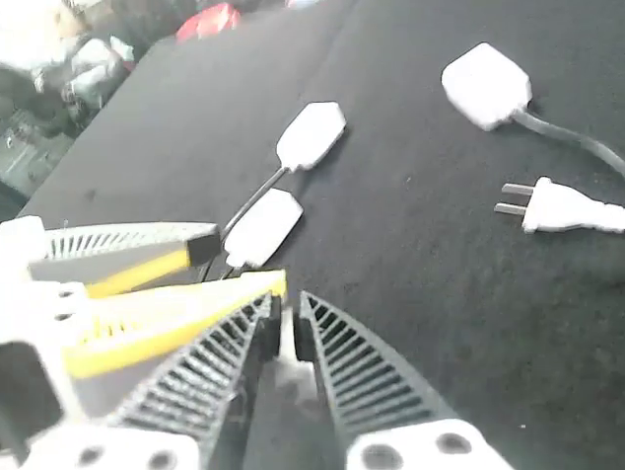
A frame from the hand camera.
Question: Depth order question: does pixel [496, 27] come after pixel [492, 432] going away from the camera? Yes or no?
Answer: yes

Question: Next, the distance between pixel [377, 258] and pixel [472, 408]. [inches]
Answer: approximately 3.5 inches

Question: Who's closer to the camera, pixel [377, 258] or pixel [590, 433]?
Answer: pixel [590, 433]

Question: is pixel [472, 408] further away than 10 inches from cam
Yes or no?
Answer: no

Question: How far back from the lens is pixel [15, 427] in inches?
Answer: approximately 4.8 inches

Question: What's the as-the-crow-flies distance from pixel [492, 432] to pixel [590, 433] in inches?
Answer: approximately 1.3 inches

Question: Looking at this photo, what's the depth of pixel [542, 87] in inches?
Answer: approximately 9.6 inches

